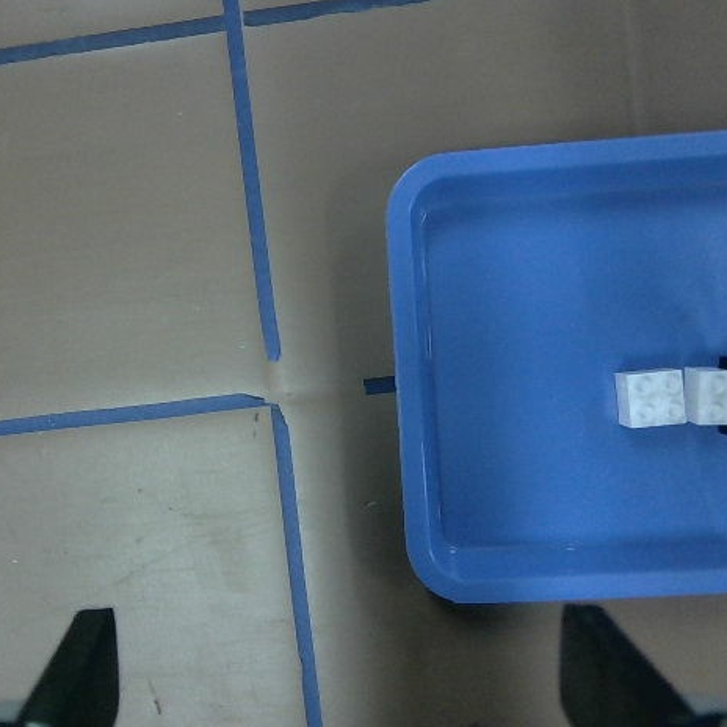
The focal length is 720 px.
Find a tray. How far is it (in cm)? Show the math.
Location: (423, 447)
Edges: (582, 143), (605, 598)
Apparent size = √((605 − 582)² + (598 − 143)²) = 456 px
True size ≈ 26.5 cm
Depth = focal length × true size / apparent size = 720 × 26.5 / 456 = 41.8 cm
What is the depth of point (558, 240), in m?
0.45
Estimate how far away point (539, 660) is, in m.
0.46
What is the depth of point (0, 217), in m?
0.48
